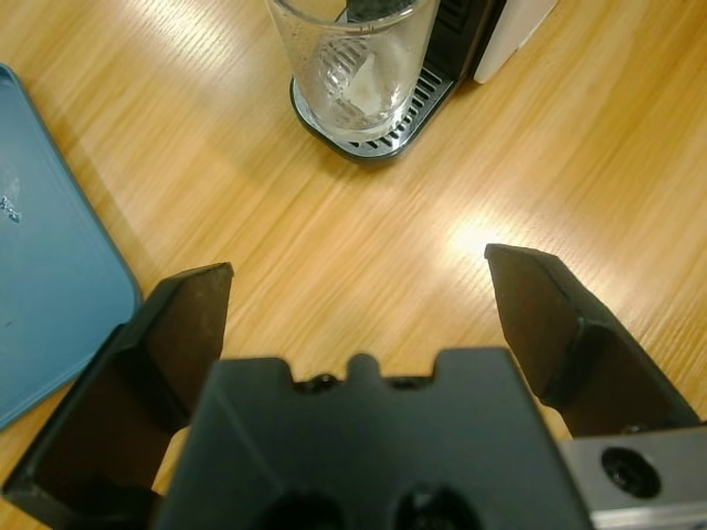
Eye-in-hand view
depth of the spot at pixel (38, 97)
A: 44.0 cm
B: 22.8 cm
B
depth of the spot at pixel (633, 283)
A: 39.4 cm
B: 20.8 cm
B
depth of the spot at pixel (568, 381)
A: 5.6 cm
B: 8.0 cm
B
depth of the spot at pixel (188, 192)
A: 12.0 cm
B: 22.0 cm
B
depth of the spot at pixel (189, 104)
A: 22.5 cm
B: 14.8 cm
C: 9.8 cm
A
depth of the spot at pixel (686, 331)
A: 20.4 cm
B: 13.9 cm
A
